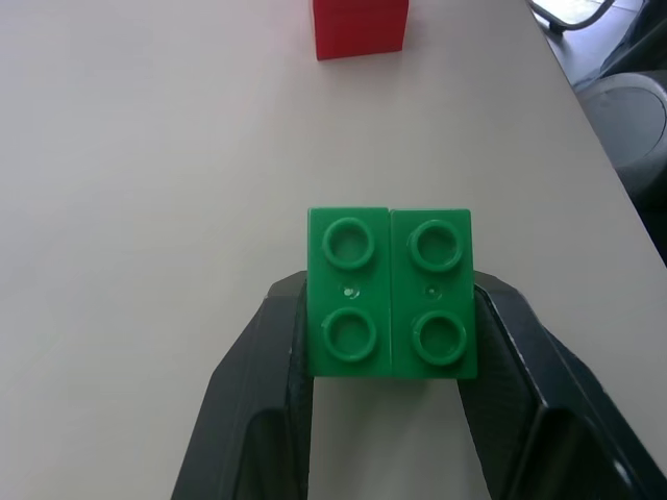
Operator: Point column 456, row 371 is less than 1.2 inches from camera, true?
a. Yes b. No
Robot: b. No
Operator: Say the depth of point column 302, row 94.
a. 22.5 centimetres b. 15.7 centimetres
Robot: b. 15.7 centimetres
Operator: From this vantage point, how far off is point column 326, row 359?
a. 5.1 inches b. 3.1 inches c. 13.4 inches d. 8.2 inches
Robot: b. 3.1 inches
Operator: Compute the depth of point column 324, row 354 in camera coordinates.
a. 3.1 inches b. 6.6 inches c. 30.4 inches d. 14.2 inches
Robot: a. 3.1 inches
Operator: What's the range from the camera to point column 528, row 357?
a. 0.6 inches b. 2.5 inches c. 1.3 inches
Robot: b. 2.5 inches
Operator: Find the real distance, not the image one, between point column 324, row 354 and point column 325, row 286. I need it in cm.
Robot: 1.3 centimetres
